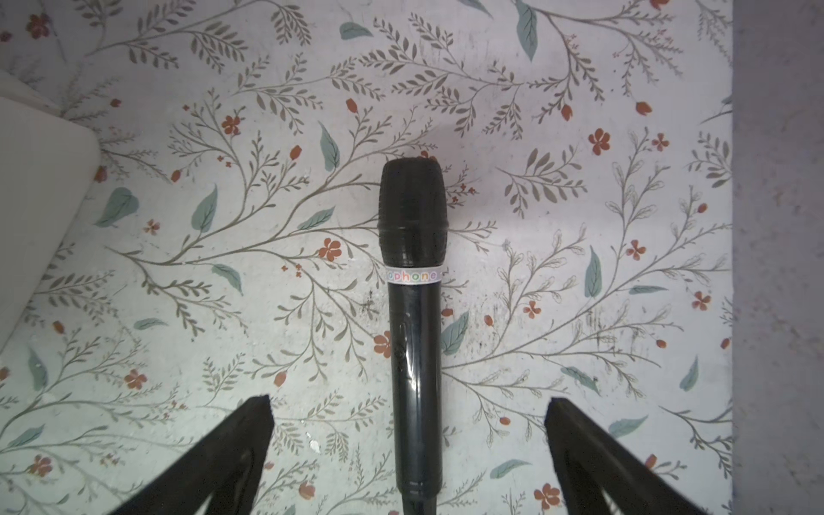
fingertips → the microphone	9.8 cm.
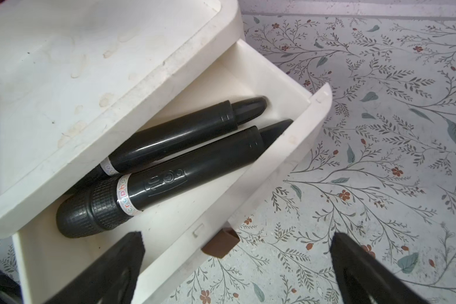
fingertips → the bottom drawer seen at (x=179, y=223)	12.2 cm.
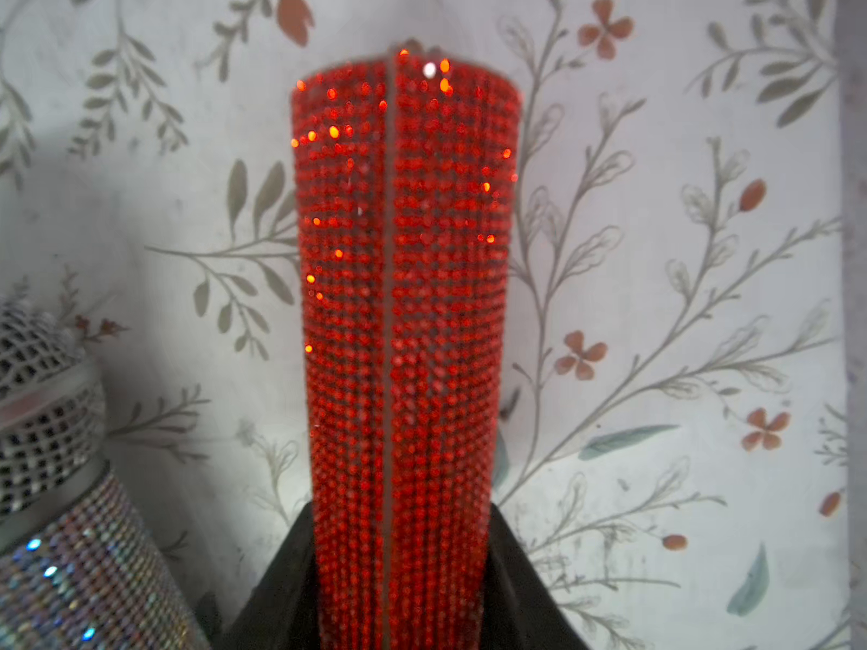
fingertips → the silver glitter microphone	7.9 cm.
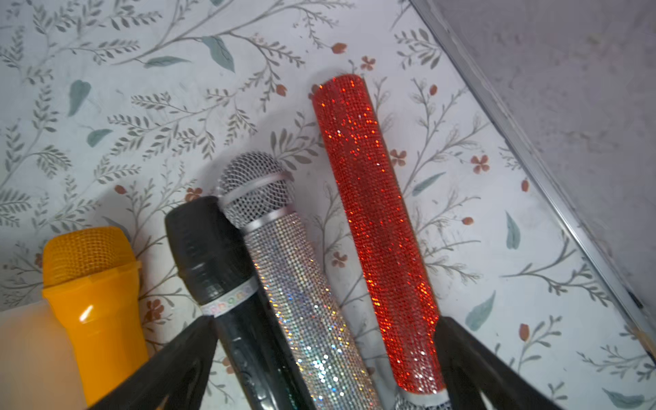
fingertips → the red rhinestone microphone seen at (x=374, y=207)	7.6 cm.
